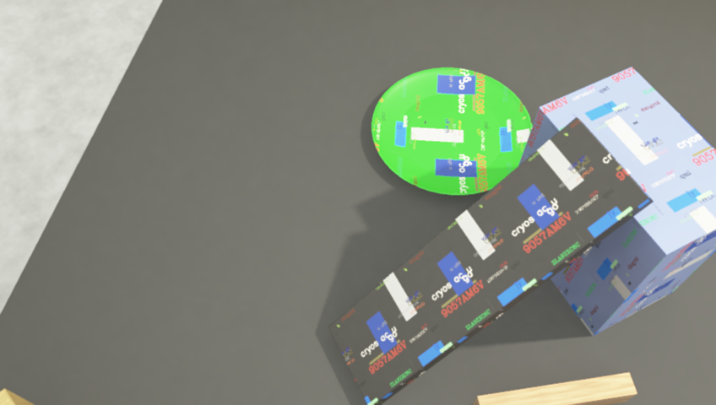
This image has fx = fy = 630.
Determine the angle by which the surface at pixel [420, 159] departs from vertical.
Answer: 90 deg
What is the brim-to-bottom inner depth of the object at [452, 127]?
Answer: 0.9 cm
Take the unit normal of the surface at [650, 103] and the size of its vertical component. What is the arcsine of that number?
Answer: 90 deg
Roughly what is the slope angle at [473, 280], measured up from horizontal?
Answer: 39 deg
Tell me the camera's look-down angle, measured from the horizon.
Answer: 58 deg
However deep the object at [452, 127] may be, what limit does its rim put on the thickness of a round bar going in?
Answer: 14.1 cm
